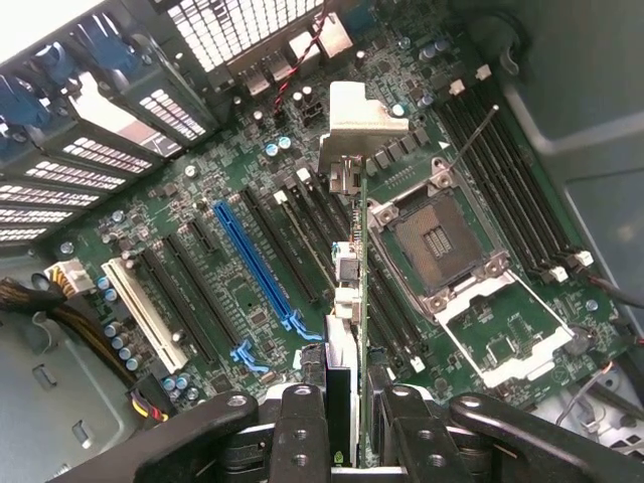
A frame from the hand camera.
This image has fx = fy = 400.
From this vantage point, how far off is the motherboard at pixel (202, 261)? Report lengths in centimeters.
Approx. 27.4cm

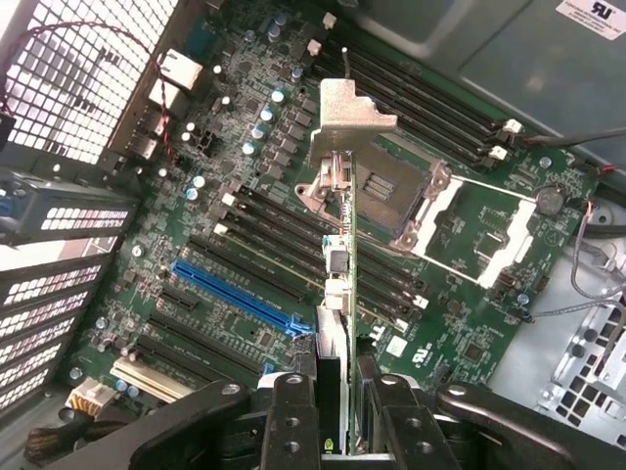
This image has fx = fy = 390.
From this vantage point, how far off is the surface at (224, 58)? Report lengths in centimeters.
Approx. 26.8cm

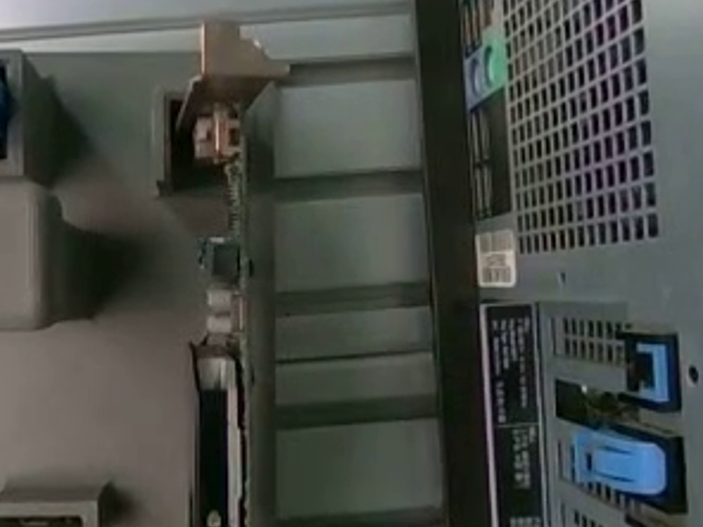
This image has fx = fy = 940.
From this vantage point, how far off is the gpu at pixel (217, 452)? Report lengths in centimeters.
Approx. 24.4cm

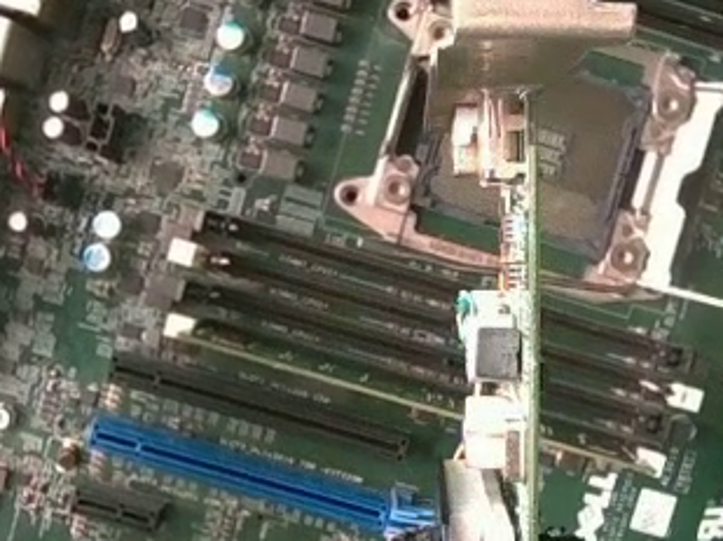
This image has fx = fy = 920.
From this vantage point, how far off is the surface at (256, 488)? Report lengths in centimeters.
Approx. 27.4cm

